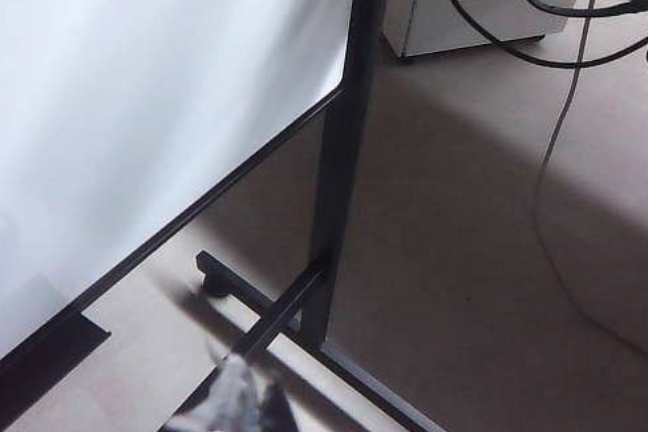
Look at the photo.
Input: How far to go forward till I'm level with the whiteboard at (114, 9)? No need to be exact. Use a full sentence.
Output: The forward offset of the whiteboard at (114, 9) from the gripper's fingertips along the tool axis is 25 cm.
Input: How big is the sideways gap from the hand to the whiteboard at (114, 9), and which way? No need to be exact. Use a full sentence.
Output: The lateral move that lines the hand up with the whiteboard at (114, 9) is 10 cm to the left.
